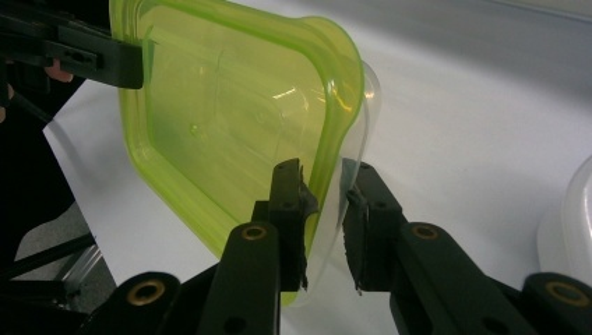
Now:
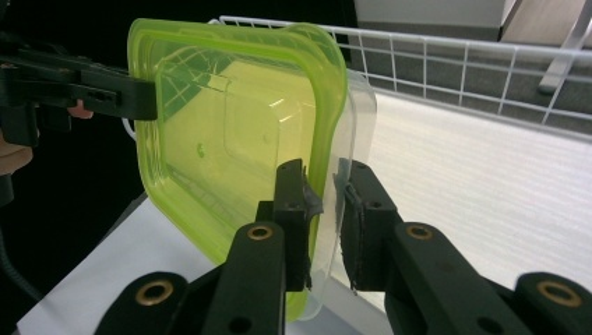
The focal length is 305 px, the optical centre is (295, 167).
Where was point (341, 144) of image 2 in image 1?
moved
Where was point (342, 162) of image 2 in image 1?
moved
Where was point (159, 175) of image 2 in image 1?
moved
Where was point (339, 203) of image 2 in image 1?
moved
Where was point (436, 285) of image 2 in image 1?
on the gripper
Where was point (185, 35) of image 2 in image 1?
moved
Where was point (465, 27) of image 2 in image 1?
out of view
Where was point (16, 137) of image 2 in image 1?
moved
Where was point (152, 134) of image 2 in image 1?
moved
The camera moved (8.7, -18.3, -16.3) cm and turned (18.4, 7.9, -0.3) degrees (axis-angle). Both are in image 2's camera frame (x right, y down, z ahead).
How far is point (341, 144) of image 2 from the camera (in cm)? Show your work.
Match in image 1: it moved, so can't triangulate
Depth ≈ 8.7 cm
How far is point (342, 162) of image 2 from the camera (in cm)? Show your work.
Match in image 1: it moved, so can't triangulate
Depth ≈ 9.0 cm
